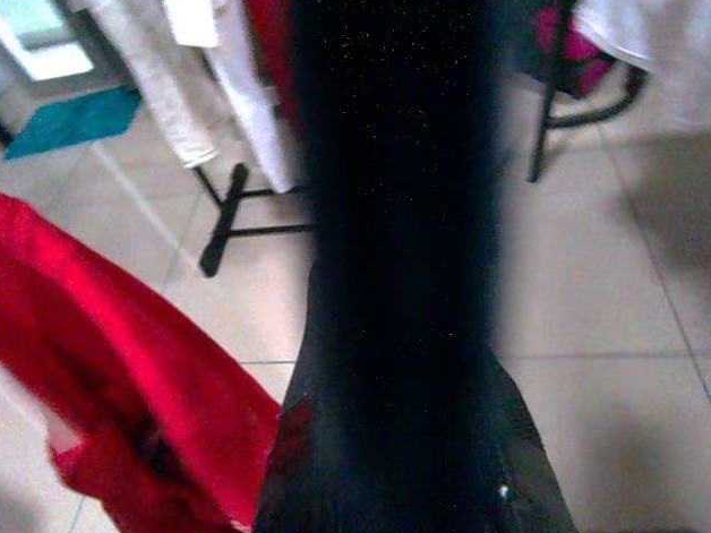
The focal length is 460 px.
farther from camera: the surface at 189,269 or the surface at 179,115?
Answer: The surface at 189,269.
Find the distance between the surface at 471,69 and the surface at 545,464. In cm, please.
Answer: 5.8 cm.
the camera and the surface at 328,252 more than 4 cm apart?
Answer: Yes.
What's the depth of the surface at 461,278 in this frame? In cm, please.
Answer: 7.4 cm.
